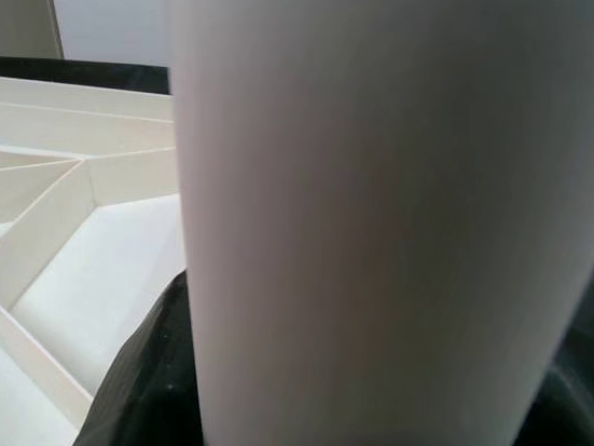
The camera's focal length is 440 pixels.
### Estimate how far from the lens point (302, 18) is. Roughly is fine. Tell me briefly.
It's about 4 centimeters away.

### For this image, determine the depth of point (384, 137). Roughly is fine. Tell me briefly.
Around 4 centimeters.

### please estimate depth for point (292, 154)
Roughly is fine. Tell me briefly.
Roughly 5 centimeters.

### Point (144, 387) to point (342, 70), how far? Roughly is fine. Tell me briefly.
I'd say 5 centimeters.

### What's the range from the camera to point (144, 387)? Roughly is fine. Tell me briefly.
Looks like 6 centimeters.

